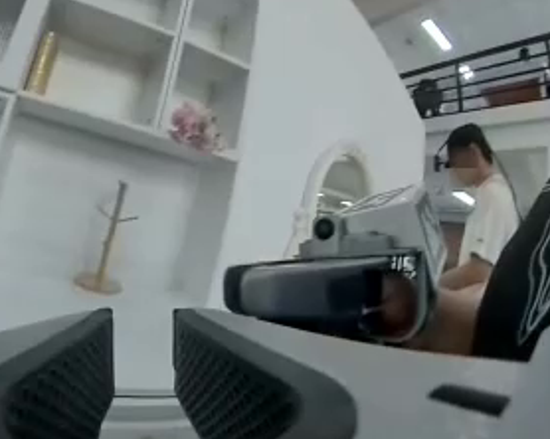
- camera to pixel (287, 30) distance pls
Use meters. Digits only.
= 1.43
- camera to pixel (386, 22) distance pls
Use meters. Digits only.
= 4.43
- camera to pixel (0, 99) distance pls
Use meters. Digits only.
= 0.49
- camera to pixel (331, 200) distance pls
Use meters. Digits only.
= 1.77
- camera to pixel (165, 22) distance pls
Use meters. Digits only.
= 0.88
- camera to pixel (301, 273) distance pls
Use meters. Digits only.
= 0.17
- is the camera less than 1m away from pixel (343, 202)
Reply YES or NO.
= NO
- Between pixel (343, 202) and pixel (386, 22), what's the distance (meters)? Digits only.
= 4.16
